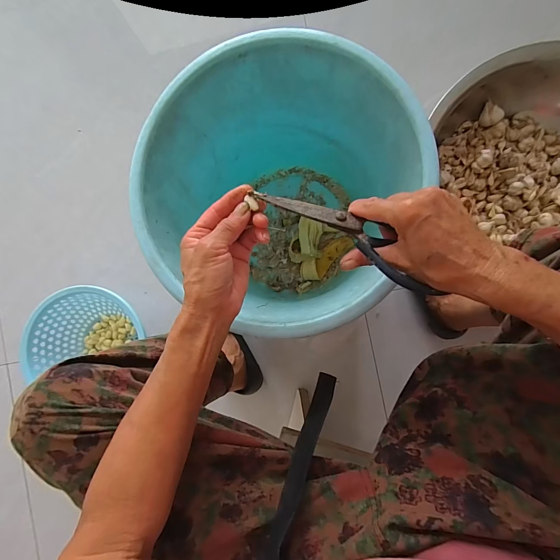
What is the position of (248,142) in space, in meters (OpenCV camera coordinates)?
(-0.053, -0.234, 0.549)

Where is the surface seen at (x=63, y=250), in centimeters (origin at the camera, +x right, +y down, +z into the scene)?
(-48.9, -6.8, 72.7)

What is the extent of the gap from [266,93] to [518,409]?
0.473 m

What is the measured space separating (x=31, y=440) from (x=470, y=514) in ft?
1.242

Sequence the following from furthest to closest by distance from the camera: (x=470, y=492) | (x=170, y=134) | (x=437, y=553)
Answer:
(x=170, y=134)
(x=470, y=492)
(x=437, y=553)

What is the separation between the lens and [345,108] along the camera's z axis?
429 millimetres

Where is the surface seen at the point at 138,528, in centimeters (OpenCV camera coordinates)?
(-10.4, 18.3, 23.6)

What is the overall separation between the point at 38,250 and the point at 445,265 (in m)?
0.828

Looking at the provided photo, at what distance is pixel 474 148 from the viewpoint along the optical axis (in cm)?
58.1

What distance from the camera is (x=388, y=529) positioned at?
0.276 metres

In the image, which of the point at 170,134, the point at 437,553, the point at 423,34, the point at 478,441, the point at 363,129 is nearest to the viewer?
the point at 437,553

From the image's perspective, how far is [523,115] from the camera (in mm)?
583

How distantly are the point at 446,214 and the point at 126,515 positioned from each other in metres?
0.324

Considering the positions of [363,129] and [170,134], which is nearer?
[170,134]

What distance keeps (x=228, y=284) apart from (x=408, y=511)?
260 mm

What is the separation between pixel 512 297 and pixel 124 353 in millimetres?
364

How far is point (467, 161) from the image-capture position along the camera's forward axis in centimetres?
57.5

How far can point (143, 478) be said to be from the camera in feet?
0.787

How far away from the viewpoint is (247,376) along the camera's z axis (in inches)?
24.00

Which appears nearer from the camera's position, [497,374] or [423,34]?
[497,374]

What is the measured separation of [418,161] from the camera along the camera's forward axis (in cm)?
35.4

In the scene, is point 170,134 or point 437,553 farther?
point 170,134

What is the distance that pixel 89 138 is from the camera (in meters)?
0.680
